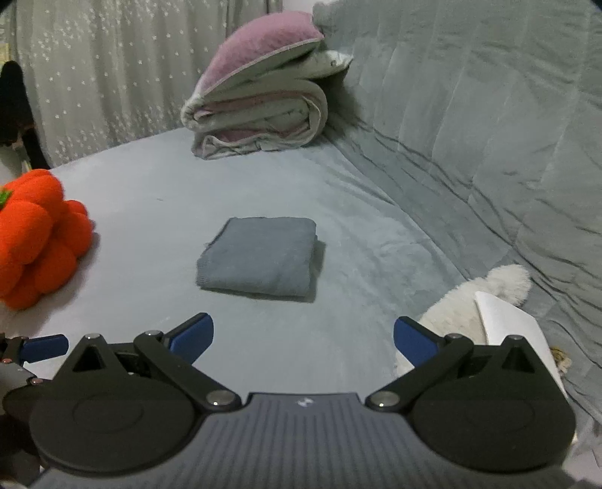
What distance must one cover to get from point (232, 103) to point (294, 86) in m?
0.21

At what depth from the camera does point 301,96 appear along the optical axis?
0.82m

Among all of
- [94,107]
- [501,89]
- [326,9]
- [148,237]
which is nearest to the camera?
[501,89]

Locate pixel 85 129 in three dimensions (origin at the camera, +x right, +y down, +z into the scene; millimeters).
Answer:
(-1596, -871, 1447)

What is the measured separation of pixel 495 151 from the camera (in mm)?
430

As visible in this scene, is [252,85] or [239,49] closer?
[239,49]

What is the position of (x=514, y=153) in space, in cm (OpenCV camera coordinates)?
(39.9, -17.9, 39.3)

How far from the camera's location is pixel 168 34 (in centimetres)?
132.5

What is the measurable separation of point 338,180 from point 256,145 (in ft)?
1.12

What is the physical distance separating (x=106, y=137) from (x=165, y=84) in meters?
0.59

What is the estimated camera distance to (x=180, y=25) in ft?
4.31

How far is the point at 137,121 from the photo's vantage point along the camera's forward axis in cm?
161.3

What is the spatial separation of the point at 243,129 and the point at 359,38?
514mm

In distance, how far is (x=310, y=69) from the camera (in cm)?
78.6

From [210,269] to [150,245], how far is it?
18.9 cm

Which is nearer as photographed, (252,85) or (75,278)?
(75,278)

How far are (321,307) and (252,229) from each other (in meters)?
0.19

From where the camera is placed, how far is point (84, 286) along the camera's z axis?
16.76 inches

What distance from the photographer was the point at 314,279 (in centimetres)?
45.0

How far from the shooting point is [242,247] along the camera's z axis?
46.5cm

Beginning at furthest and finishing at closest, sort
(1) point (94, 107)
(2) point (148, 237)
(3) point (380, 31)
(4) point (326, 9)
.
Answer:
(1) point (94, 107) > (4) point (326, 9) > (3) point (380, 31) > (2) point (148, 237)

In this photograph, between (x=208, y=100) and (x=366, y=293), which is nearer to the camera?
(x=366, y=293)

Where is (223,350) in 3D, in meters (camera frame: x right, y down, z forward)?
(-0.108, 0.140, 0.354)
